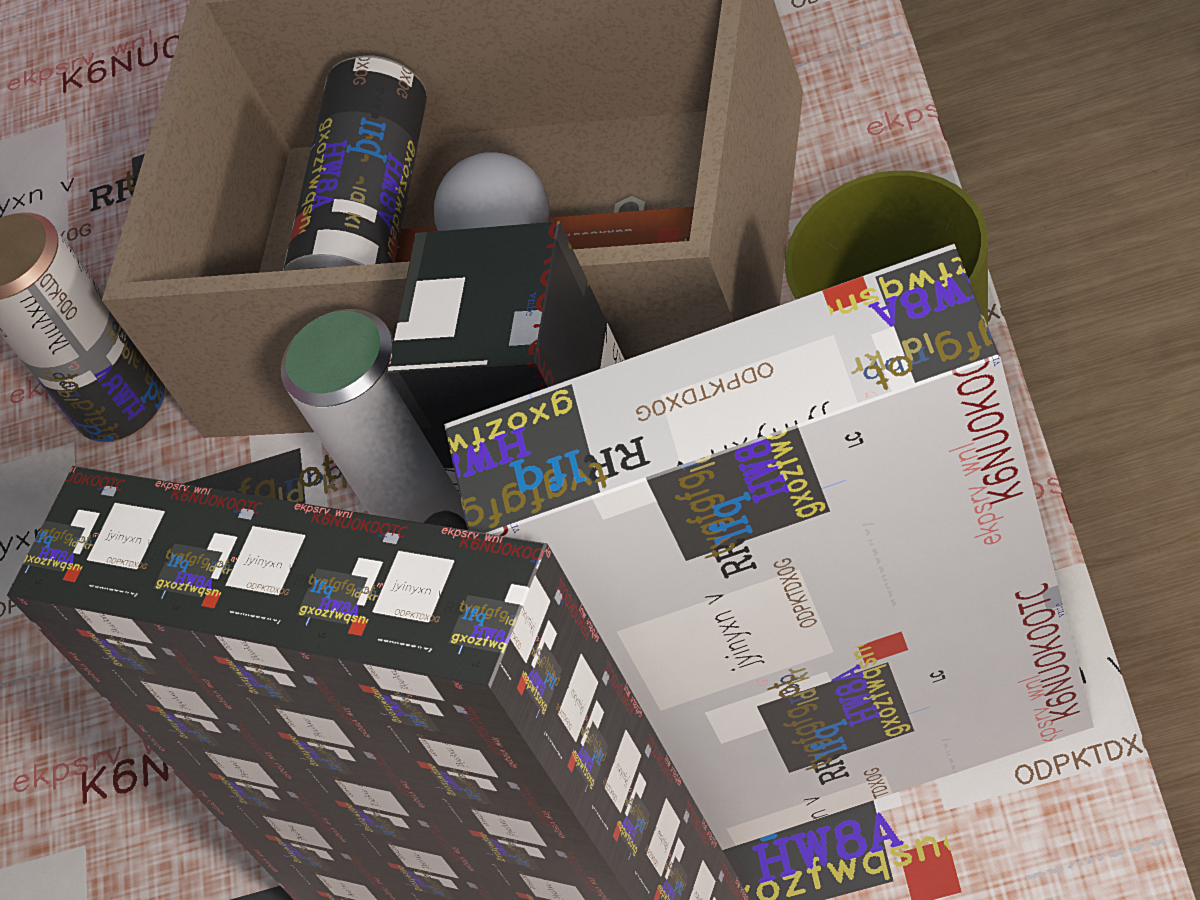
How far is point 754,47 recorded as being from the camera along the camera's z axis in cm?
117.6

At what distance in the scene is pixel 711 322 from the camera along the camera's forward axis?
1.116 m

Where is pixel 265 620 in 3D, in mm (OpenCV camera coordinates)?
(-112, 57, 814)

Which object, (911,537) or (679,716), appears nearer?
(911,537)

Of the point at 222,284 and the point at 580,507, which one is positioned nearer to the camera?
the point at 580,507

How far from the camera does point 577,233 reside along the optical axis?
120.9 cm

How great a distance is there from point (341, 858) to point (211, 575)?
201 mm

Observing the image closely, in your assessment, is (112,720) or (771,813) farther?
(112,720)

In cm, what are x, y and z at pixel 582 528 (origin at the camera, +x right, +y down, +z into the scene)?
(-0.6, 2.7, 84.1)

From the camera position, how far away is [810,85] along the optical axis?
1.277 metres

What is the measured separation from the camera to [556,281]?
1023 mm

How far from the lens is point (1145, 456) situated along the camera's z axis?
215.6 cm

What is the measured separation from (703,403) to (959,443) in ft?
0.300

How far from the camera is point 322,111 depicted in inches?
49.01

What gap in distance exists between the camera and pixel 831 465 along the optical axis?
0.842m

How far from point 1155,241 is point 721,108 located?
4.100ft

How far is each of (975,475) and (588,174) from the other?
465 millimetres
